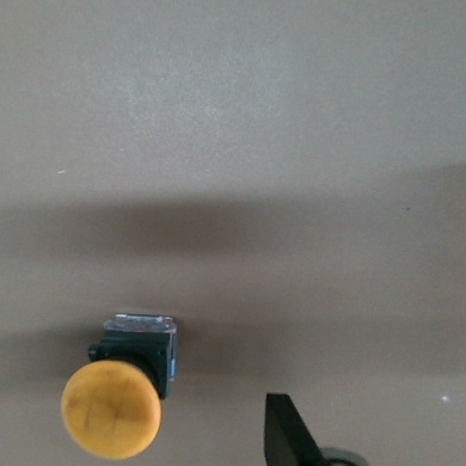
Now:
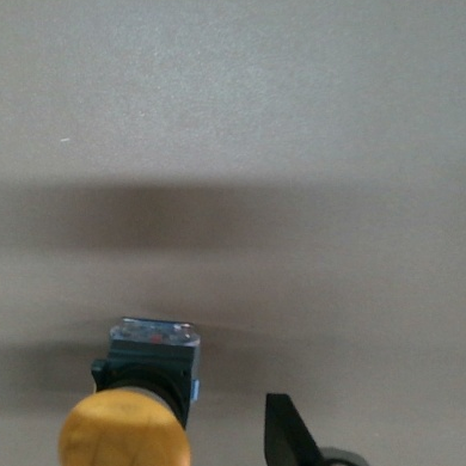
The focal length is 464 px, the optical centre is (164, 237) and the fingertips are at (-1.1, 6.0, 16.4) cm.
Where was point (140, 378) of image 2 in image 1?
[125, 356]
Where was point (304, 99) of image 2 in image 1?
[250, 130]
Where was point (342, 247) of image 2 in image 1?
[291, 248]
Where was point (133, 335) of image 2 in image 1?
[122, 326]
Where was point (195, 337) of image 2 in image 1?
[172, 326]
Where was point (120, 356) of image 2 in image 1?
[110, 341]
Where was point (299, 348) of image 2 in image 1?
[261, 333]
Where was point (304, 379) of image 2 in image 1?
[266, 359]
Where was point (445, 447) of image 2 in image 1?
[390, 412]
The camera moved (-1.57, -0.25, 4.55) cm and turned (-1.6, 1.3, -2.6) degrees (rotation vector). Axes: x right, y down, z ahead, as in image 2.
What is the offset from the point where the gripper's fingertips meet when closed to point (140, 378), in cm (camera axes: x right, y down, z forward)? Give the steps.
Same point in image 1: (125, 356)
Lens distortion: small
Corrected for the turn = (125, 356) rotated by (1.6, -1.3, 2.6) degrees = (110, 340)
Disparity in y = 340 - 378 = -38 px
Pixels from centre = 340 - 237 = 103 px
Depth = (focal length * move down - pixels from centre * move ahead) / disparity = (464 * (-0.25) - 103 * 4.55) / (-38) = (-116 - 468.65) / (-38) = -584.65 / (-38) = 15.4 cm
Right of the camera = (x - centre x) * depth / focal length = (140 - 164) * 15.4 / 464 = -0.8 cm
Down from the camera = (y - centre y) * depth / focal length = (378 - 237) * 15.4 / 464 = 4.7 cm
Offset = (right, down, depth) - fingertips = (-0.8, 4.7, 15.4) - (-1.1, 6.0, 16.4) = (0.3, -1.3, -1.0) cm
Is that point where the fingertips would close? maybe
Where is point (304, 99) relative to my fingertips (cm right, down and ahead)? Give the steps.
Same point in image 1: (250, 130)
Lens distortion: small
Corrected for the turn = (250, 130) rotated by (1.6, -1.3, 2.6) degrees = (245, 121)
Disparity in x = 245 - 304 = -59 px
Pixels from centre = 245 - 164 = 81 px
Depth = (focal length * move right - pixels from centre * move ahead) / disparity = (464 * (-1.57) - 81 * 4.55) / (-59) = (-728.48 - 368.55) / (-59) = -1097.03 / (-59) = 18.6 cm
Right of the camera = (x - centre x) * depth / focal length = (304 - 164) * 18.6 / 464 = 5.6 cm
Down from the camera = (y - centre y) * depth / focal length = (99 - 237) * 18.6 / 464 = -5.5 cm
Offset = (right, down, depth) - fingertips = (5.6, -5.5, 18.6) - (-1.1, 6.0, 16.4) = (6.7, -11.5, 2.2) cm
Is that point where the fingertips would close? no
